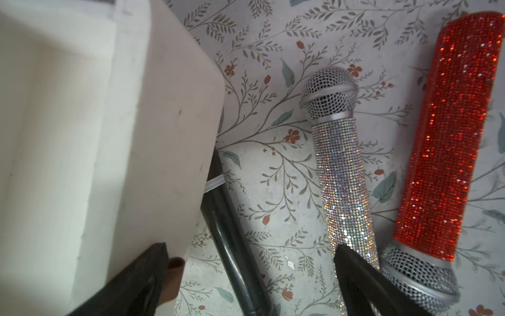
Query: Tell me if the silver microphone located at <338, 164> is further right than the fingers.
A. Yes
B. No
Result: A.
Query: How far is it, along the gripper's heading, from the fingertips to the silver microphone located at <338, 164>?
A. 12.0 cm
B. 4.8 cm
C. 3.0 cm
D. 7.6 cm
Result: D.
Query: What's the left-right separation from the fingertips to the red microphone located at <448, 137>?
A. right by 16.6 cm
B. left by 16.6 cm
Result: A.
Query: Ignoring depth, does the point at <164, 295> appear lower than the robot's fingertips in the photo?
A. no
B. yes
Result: B.
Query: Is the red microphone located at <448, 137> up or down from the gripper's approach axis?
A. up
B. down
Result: A.
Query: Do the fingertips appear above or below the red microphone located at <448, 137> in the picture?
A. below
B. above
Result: A.
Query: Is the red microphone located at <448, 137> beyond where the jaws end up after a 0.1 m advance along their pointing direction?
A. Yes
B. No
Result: B.
